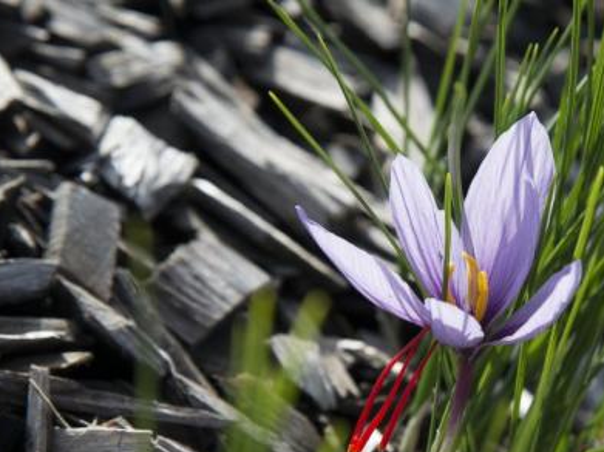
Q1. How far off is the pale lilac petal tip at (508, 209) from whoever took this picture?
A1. Roughly 35.3 cm.

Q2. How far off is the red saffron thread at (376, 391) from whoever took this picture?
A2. Roughly 35.8 cm.

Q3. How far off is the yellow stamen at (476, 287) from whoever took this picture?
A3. Roughly 35.3 cm.

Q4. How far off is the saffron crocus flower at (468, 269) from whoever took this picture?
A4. Roughly 35.0 cm.

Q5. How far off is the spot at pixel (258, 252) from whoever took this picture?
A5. Roughly 46.0 cm.

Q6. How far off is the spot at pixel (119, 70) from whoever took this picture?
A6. Roughly 48.8 cm.

